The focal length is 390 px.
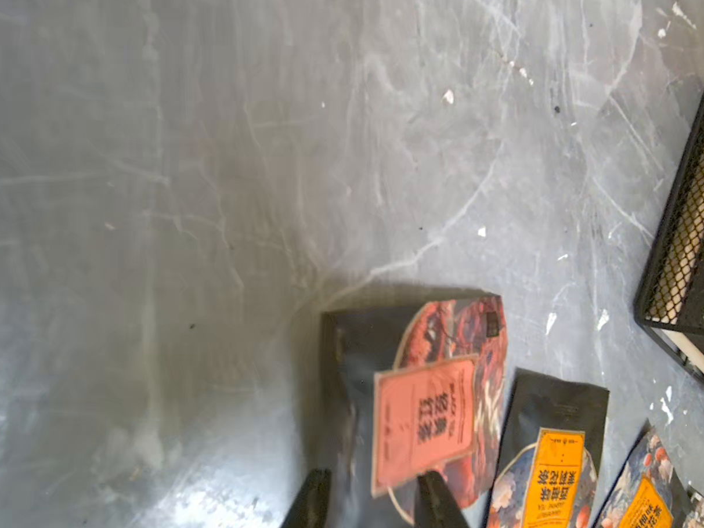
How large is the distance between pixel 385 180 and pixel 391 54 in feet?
0.129

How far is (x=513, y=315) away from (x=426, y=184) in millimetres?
71

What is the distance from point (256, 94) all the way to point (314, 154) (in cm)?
2.2

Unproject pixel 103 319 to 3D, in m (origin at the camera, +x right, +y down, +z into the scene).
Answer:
(-0.063, 0.013, 0.101)

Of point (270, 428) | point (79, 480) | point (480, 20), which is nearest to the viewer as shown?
point (79, 480)

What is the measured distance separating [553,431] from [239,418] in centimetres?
15.0

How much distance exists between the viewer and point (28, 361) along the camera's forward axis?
0.311 feet

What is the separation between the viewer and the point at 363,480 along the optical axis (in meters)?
0.131

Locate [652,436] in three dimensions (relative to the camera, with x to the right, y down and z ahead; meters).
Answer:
(0.186, 0.100, 0.230)

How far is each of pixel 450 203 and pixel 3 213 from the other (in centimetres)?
13.0

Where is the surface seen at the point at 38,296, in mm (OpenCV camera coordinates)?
(-74, 7, 95)

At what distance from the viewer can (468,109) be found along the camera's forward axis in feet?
0.486

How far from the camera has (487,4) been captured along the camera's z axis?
0.488 feet

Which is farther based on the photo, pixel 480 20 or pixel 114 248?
pixel 480 20

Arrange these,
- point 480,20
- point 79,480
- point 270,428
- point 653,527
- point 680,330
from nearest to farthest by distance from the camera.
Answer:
point 79,480, point 270,428, point 480,20, point 680,330, point 653,527

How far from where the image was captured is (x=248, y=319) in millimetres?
117

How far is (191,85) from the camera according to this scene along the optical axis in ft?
0.348

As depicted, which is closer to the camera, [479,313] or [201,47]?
[201,47]

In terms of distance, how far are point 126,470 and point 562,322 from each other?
0.597 feet

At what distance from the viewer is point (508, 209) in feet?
0.530

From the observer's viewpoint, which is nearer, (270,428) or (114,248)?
(114,248)

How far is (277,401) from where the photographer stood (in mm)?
122

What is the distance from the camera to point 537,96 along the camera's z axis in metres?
0.165
